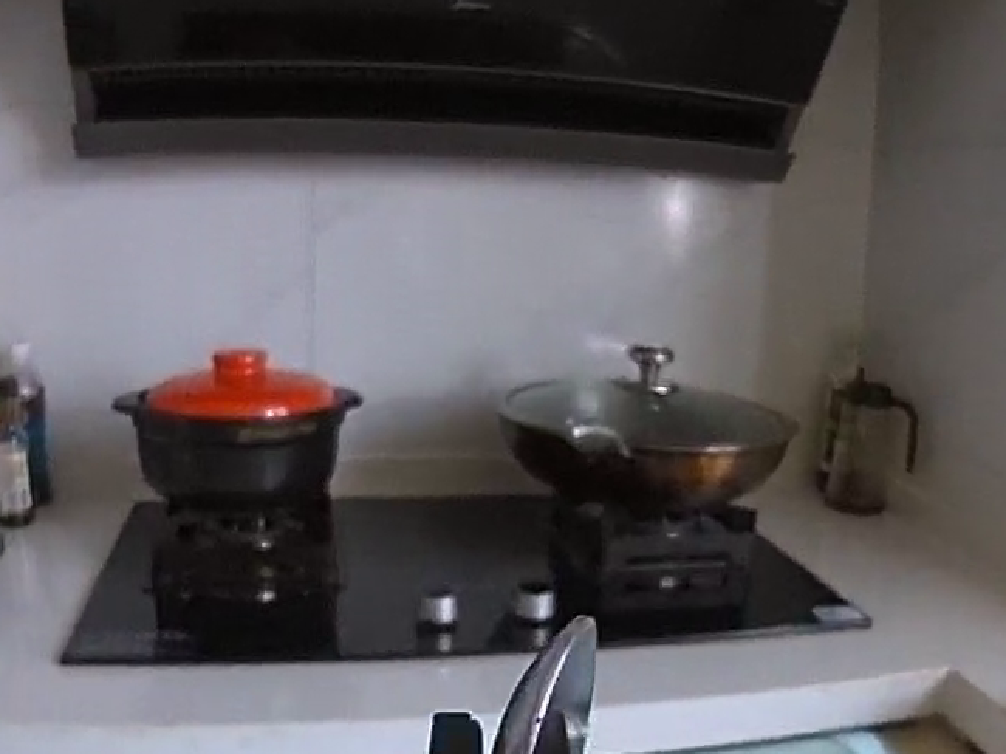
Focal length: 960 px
Check whether the width of the red-lidded pot at (x=234, y=432) is under 500 millimeters.
A. No
B. Yes
-> B
